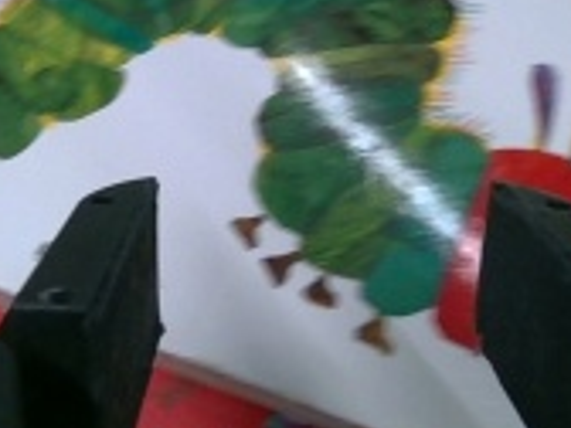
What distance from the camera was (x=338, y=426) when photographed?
122 mm

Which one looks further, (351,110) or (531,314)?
(351,110)

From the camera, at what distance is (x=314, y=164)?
143mm

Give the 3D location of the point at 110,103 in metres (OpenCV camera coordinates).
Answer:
(-0.037, -0.023, 0.154)

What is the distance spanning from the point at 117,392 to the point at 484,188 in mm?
85

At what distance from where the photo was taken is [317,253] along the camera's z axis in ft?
0.438

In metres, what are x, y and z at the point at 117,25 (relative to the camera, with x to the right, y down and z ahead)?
(-0.039, -0.043, 0.165)

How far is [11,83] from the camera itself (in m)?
0.159

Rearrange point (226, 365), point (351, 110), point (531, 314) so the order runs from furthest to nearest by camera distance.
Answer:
point (351, 110)
point (226, 365)
point (531, 314)

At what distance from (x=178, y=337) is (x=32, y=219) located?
0.039m

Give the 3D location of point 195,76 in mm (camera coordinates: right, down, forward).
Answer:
(-19, -29, 156)

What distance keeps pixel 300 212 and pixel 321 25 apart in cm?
4.8

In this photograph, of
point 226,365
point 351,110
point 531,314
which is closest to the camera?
point 531,314

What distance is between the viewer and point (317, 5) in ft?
0.541

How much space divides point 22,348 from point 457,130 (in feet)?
0.328

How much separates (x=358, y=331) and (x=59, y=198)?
0.063 metres

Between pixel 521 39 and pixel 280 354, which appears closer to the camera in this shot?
pixel 280 354

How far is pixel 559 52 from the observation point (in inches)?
6.09

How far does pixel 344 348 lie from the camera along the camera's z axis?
4.90 inches

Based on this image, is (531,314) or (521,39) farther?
(521,39)

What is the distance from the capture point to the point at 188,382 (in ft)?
0.448

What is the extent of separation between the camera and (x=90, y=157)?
147mm
